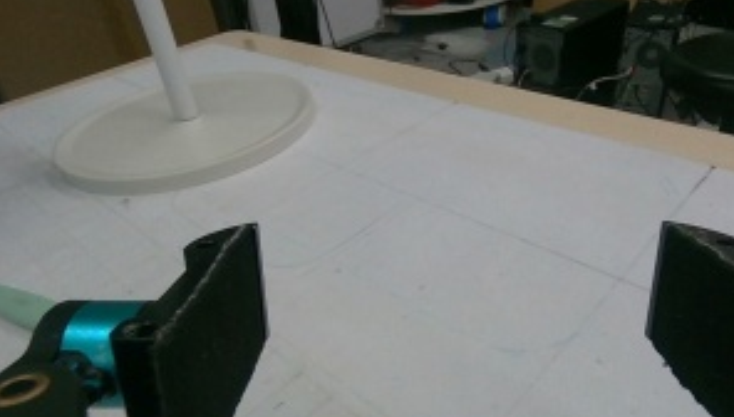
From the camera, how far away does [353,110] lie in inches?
18.19

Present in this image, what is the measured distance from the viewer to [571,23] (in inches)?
60.48

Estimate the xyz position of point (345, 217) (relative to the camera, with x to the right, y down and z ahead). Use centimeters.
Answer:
(-1.2, 0.5, 32.2)

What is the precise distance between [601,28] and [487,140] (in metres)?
1.44

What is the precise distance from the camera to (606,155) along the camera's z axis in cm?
34.6

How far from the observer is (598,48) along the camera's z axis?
5.278 ft

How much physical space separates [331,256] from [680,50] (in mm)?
1037

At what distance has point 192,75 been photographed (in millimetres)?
612

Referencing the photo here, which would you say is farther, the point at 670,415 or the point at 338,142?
the point at 338,142

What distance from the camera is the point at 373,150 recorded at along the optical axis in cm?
39.4

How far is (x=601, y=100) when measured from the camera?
164.5 centimetres

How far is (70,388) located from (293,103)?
412 mm

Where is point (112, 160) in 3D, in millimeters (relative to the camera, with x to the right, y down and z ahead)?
(-188, -35, 412)

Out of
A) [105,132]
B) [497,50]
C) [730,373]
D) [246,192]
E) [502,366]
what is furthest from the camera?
[497,50]

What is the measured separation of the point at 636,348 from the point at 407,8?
9.383 feet

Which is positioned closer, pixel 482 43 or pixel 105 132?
pixel 105 132

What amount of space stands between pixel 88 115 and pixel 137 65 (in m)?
0.20

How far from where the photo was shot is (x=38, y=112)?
0.56 meters

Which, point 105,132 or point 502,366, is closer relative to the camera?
point 502,366

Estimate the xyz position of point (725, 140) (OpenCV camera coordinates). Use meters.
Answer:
(0.240, -0.046, 0.348)

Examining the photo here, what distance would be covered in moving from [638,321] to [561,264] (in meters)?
0.05

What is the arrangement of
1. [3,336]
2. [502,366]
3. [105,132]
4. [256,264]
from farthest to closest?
[105,132] > [3,336] > [502,366] > [256,264]

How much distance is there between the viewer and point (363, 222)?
316mm
